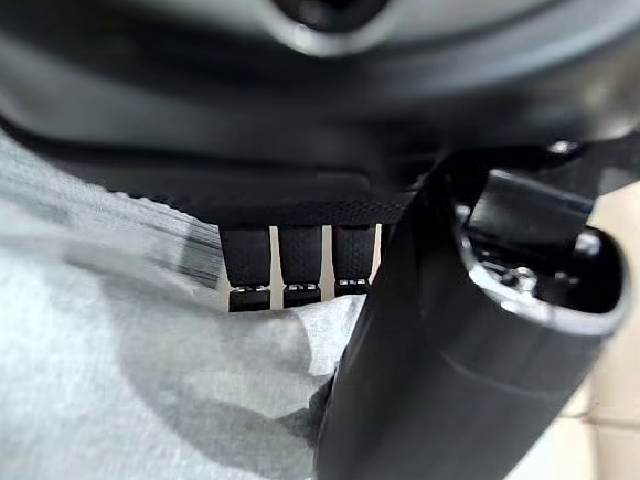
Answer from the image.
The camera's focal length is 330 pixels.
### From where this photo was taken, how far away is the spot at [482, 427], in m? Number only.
0.067

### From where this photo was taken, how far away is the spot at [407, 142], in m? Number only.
0.061

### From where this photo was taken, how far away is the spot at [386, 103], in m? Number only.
0.054

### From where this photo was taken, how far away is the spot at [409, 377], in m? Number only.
0.073

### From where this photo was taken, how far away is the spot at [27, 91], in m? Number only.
0.056

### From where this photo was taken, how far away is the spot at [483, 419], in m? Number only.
0.066

